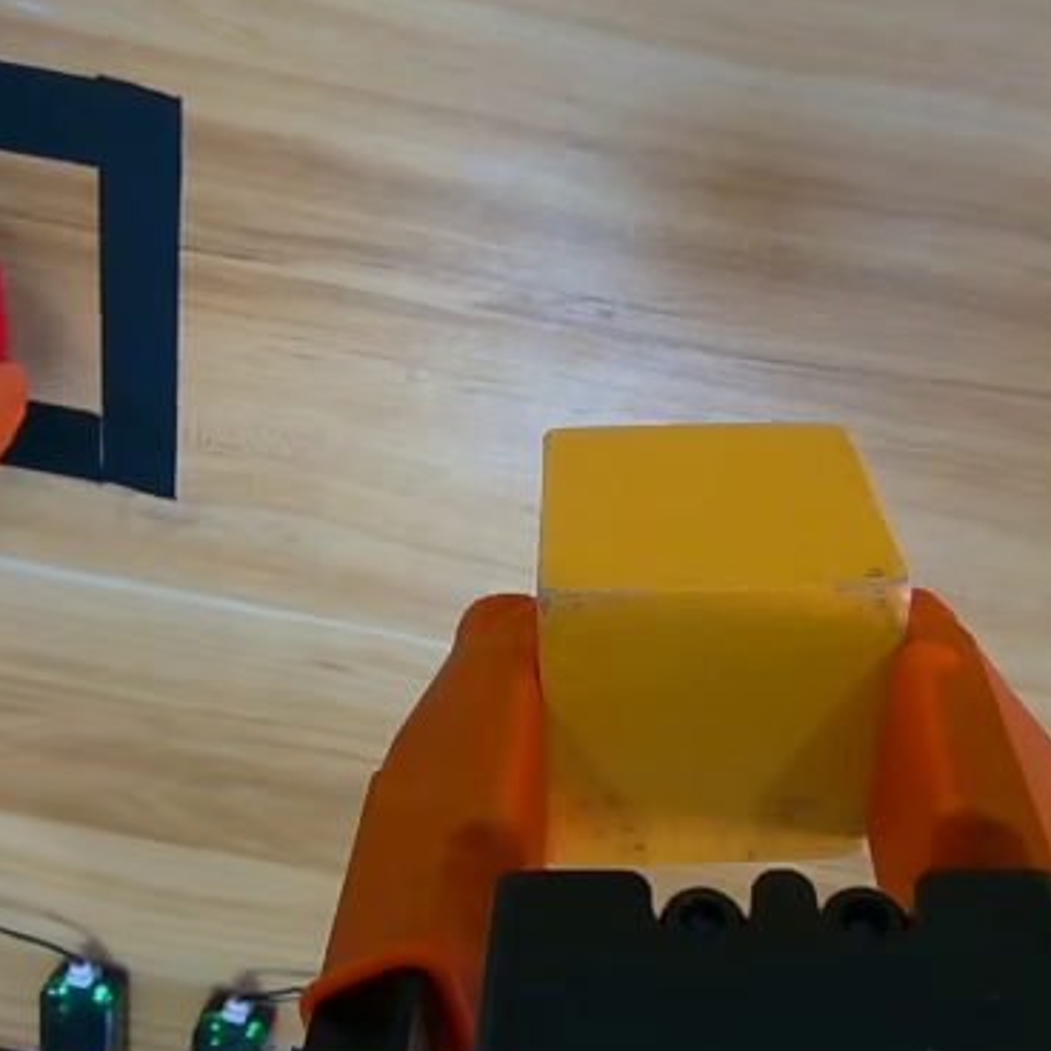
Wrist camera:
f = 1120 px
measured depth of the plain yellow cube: 5 inches
